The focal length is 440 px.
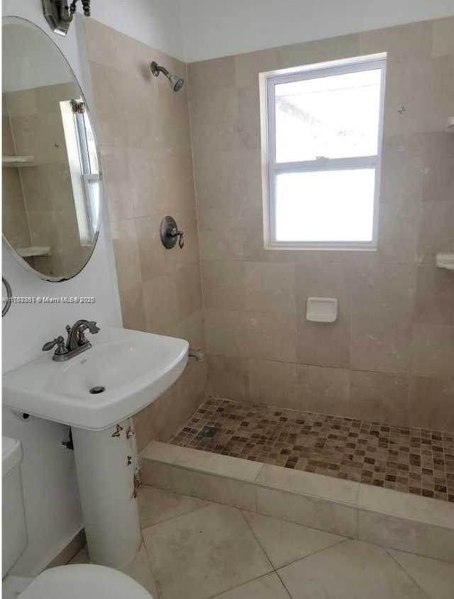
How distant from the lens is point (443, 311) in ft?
7.34

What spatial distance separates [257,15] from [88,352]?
186 cm

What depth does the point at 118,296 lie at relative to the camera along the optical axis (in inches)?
78.3

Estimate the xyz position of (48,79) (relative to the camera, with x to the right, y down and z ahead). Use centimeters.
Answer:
(-64, -79, 158)

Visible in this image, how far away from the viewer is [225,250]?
261cm

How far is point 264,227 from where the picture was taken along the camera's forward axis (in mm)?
2508

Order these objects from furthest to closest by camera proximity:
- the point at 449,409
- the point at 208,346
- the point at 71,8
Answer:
1. the point at 208,346
2. the point at 449,409
3. the point at 71,8

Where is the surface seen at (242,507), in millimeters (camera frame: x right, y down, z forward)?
(71, 964, 2031)

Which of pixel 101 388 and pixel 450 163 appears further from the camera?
pixel 450 163

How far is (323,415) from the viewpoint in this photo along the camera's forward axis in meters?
2.61

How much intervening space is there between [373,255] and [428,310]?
394 millimetres

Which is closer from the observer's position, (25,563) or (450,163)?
(25,563)

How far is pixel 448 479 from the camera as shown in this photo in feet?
6.52

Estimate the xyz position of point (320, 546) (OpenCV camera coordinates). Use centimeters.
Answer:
(39, 102, 182)

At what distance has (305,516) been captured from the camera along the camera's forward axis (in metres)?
1.92

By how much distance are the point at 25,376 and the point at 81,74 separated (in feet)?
3.87

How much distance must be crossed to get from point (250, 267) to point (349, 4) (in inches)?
54.1

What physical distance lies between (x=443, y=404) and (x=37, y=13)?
252cm

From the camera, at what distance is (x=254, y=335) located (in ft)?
8.80

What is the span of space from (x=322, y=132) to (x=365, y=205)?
1.50ft

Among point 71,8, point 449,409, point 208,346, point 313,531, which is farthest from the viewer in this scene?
point 208,346

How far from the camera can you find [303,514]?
6.29 ft

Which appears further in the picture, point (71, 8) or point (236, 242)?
point (236, 242)
